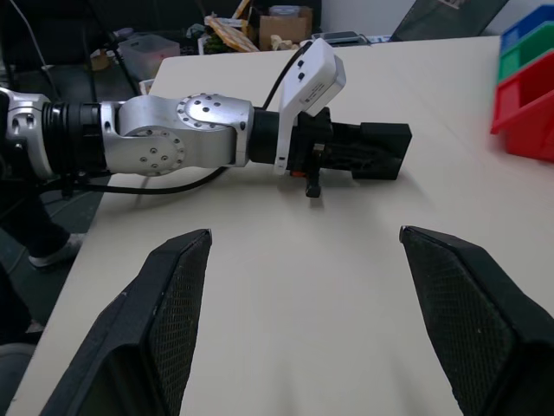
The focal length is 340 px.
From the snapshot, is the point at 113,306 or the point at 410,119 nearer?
the point at 113,306

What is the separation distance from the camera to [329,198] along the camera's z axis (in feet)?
1.076

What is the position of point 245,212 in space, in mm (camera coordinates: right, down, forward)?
(-26, 5, 316)

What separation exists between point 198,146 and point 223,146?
22 mm

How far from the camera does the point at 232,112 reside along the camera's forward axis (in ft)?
0.964

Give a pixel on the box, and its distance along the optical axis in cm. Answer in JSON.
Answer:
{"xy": [381, 148], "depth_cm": 30.9}

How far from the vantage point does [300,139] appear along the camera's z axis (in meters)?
0.288

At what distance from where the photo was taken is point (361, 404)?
194 mm

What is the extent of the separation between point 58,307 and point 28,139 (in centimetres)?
12.8

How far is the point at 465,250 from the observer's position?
0.250 ft

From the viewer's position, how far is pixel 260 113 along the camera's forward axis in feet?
0.994

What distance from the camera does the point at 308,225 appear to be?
0.995 ft

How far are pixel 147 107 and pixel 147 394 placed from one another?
0.841ft

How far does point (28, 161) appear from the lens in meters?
0.263

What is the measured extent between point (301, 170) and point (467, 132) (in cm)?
23.5

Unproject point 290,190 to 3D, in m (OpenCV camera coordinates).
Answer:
(0.017, -0.017, 0.336)

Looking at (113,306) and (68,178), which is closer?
(113,306)

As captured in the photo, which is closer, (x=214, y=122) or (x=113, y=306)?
(x=113, y=306)
